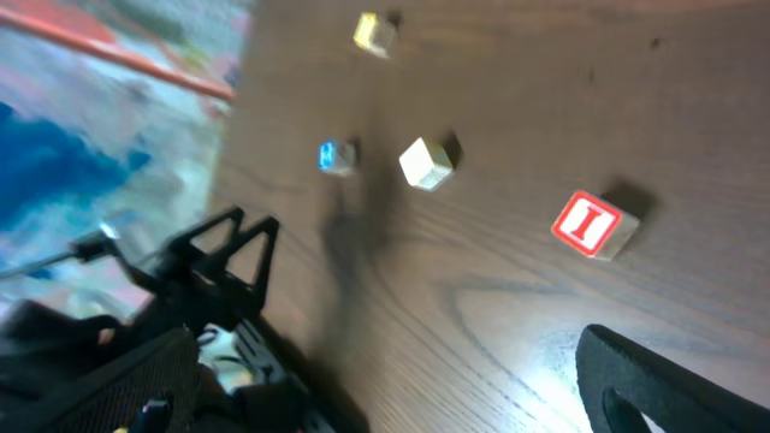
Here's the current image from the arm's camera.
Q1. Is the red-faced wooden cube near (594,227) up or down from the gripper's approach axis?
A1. down

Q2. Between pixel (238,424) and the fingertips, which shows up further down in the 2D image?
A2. pixel (238,424)

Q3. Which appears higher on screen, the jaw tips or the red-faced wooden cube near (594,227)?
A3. the red-faced wooden cube near (594,227)

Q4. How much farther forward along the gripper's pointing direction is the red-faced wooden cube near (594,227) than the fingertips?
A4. 125 mm

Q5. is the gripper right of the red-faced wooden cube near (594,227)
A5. no

